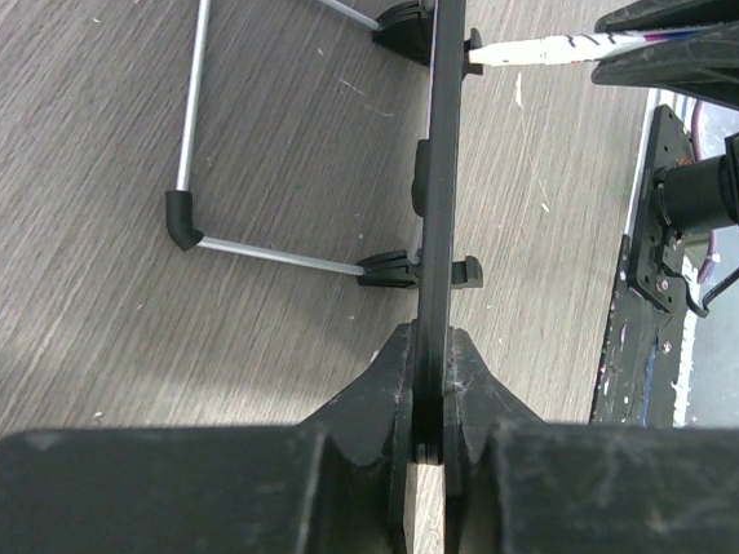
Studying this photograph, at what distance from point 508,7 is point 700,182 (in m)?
0.216

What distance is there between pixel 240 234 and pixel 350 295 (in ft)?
0.213

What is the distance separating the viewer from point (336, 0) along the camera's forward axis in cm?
31.6

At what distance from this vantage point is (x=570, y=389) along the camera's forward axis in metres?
0.390

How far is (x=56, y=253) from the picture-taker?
230 millimetres

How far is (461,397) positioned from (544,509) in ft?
0.205

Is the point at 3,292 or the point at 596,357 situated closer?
the point at 3,292

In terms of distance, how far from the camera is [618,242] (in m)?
0.450

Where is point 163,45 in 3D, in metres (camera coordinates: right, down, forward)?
(-0.092, -0.104, 0.262)

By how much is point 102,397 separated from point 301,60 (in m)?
0.189

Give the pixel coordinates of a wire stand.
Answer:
(190,127)

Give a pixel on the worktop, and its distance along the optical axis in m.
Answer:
(44, 151), 0.232 m

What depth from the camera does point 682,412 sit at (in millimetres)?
468

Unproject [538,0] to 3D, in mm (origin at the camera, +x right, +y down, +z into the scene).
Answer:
(134, -220, 427)

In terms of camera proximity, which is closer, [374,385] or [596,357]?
[374,385]

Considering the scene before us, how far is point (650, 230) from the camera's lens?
1.513 ft

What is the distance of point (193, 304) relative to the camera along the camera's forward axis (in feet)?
0.838

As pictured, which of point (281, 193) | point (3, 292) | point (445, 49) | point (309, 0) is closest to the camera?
point (445, 49)

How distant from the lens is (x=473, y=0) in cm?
38.5
